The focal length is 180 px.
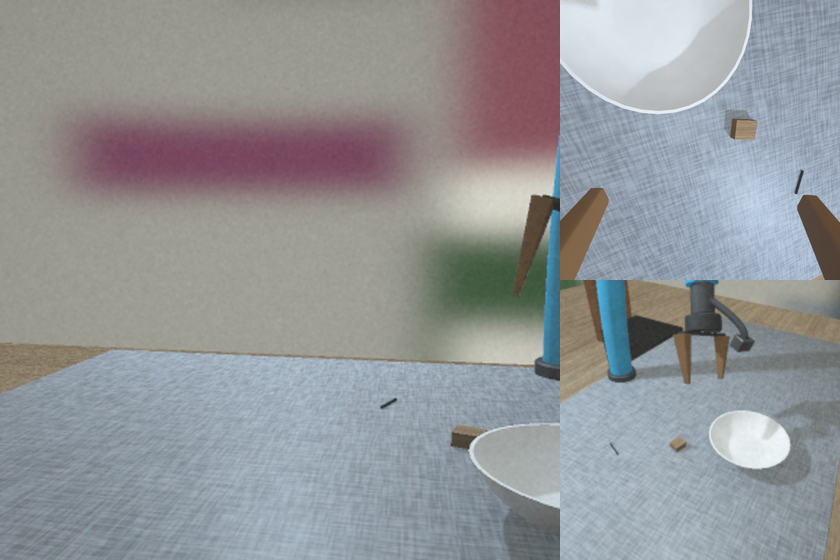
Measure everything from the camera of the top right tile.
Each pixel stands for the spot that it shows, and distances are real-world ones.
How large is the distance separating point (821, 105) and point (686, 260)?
1.035ft

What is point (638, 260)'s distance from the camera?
26.2 centimetres

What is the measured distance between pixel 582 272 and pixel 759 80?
34.9cm

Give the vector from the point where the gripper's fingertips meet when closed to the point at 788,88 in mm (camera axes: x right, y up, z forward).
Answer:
(123, 105, 153)

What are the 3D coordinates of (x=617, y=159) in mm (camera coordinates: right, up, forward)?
(-100, -23, 219)

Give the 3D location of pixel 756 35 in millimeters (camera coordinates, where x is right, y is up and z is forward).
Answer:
(70, 129, 227)

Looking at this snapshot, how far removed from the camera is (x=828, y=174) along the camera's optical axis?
0.32 m

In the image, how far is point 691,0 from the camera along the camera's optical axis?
0.636 feet

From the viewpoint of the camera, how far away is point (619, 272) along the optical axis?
25.9 centimetres

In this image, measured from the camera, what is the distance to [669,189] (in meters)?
0.25

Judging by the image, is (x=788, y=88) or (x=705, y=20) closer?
(x=705, y=20)

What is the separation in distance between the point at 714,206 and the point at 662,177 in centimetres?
9.3

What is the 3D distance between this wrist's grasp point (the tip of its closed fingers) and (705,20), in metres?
0.19

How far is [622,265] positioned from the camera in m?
0.26

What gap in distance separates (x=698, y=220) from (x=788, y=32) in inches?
11.25

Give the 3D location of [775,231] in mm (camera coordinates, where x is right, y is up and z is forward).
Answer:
(133, -161, 322)

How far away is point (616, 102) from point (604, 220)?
162 millimetres

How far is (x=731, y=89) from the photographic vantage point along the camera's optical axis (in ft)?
0.77

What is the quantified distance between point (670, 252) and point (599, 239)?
102mm

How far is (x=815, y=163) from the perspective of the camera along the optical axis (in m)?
0.31

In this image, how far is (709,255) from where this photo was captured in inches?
11.62
